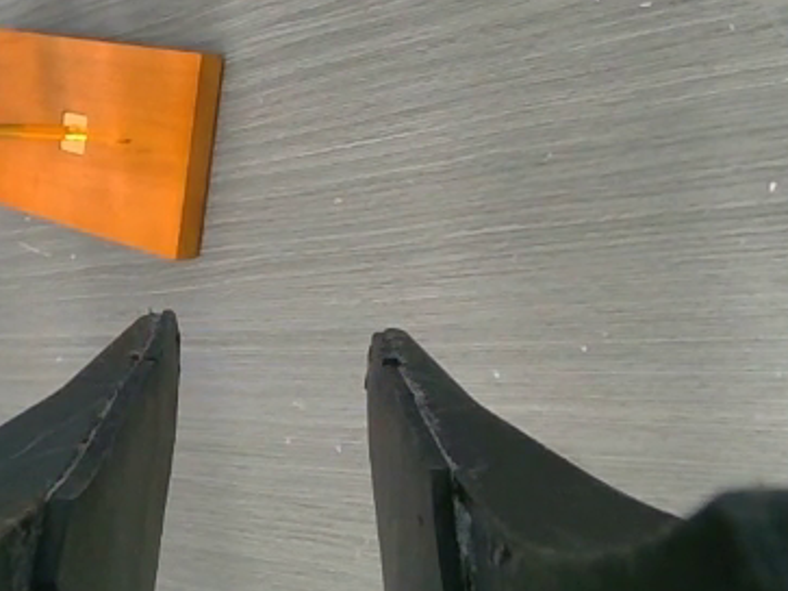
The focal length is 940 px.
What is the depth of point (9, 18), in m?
0.673
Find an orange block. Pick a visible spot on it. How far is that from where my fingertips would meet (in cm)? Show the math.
Where the fingertips would meet: pixel (268, 337), depth ≈ 14.9 cm
Orange block: pixel (118, 190), depth ≈ 57.5 cm
Ahead = object depth - fingertip depth = 57.5 - 14.9 = 42.6 cm
Right of the fingertips ≈ -10.1 cm
Down from the fingertips ≈ -4.2 cm
Straight-line distance = sqrt(ahead^2 + right^2 + down^2) = sqrt(42.6^2 + (-10.1)^2 + (-4.2)^2) = 44.0 cm
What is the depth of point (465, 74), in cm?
44.6
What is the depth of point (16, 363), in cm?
68.1
